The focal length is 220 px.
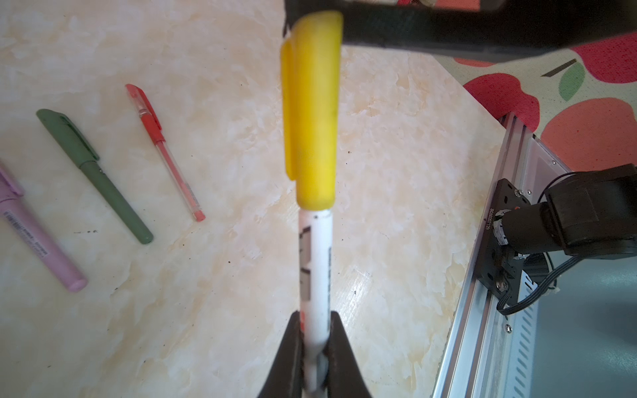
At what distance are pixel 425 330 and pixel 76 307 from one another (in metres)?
0.33

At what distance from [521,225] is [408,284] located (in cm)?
19.5

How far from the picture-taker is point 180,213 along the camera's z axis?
0.21 m

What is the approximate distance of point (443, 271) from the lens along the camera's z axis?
0.29 metres

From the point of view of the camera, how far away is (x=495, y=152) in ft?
1.42

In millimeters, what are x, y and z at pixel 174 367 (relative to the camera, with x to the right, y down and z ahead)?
(-109, 127, 174)

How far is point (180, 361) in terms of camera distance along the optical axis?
0.18 m

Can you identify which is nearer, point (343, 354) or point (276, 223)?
point (343, 354)

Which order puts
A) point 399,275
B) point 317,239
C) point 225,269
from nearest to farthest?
point 317,239 < point 225,269 < point 399,275

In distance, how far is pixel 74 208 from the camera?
0.18m

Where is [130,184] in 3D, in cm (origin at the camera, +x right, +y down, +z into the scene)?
(-16.8, -0.8, 20.5)

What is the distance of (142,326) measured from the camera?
0.18m

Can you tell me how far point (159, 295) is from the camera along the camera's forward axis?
7.31 inches

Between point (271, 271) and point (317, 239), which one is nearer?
point (317, 239)

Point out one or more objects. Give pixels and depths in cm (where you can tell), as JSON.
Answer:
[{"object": "white pen", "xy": [316, 268], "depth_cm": 6.4}, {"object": "yellow pen cap", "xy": [312, 110]}]

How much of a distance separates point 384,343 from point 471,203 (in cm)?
25.6

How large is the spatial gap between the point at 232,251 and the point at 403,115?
328 millimetres

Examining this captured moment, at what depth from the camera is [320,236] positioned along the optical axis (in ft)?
0.20
